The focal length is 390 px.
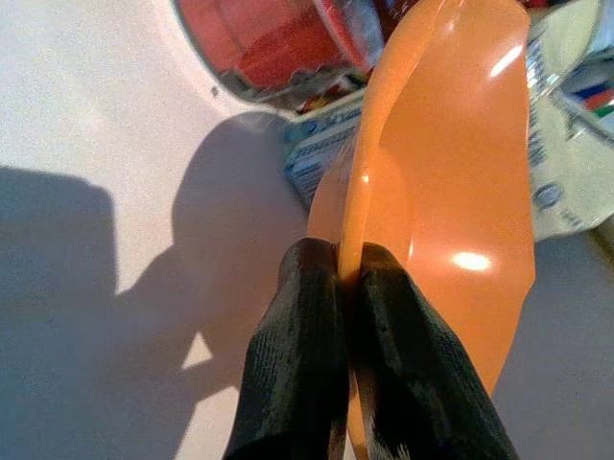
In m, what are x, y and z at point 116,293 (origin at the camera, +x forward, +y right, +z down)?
(0.132, -0.064, 0.023)

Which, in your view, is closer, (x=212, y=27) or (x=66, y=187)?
(x=66, y=187)

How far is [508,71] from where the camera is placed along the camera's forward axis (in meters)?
0.182

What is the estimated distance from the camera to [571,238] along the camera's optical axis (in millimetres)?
281

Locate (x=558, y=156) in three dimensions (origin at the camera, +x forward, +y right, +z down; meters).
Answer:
(0.229, 0.149, -0.040)

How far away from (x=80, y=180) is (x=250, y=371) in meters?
0.104

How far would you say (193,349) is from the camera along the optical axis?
15.4 centimetres

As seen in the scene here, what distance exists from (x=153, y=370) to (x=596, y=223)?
0.898 feet

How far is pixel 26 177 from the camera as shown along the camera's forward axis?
4.56 inches

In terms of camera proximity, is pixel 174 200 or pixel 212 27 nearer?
pixel 174 200

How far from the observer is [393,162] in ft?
0.597

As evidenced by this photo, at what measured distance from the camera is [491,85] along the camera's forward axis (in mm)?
185

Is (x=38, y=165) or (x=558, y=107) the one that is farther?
(x=558, y=107)

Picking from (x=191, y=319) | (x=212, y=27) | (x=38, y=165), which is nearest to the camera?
(x=38, y=165)

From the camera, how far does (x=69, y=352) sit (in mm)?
113

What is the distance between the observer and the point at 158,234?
0.155 m

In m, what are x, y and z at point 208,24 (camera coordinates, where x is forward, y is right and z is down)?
(0.210, -0.053, -0.109)

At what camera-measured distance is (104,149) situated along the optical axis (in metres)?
0.143

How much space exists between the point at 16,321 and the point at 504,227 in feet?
0.715

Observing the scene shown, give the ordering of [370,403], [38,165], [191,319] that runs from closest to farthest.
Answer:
[370,403] < [38,165] < [191,319]

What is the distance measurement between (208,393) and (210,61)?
0.579 feet

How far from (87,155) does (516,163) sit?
0.204 metres

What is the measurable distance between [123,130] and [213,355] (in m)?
0.098
